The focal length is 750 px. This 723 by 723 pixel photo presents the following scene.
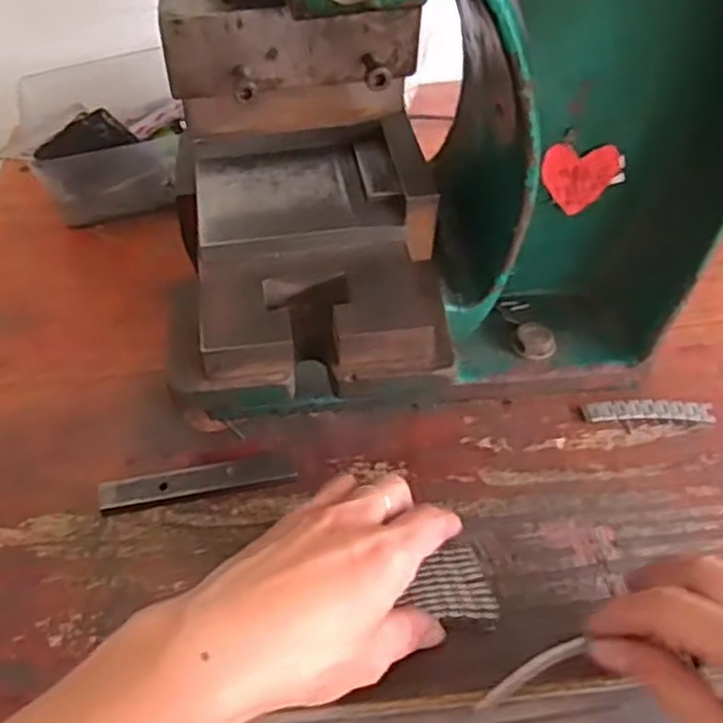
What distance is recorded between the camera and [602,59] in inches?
13.83

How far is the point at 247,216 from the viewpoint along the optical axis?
360mm

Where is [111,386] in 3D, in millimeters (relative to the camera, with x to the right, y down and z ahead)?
(-153, 13, 439)

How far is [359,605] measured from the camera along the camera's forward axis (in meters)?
0.282

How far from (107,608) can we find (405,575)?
15.2 cm

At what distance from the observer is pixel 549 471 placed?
0.406 m

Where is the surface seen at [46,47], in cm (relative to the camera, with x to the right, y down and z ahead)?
(-26.7, -26.7, 58.7)

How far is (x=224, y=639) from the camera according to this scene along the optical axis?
10.09 inches

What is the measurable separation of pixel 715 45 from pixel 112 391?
360 mm

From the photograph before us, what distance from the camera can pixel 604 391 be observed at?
1.447 ft

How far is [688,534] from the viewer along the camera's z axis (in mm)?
388

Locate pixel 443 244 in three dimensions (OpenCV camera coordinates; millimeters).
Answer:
(41, -65, 408)

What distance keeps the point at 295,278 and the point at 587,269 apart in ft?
0.608

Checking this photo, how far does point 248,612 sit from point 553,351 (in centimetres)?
24.1

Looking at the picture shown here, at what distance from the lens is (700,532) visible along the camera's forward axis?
0.389 m

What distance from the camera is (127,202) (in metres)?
0.529
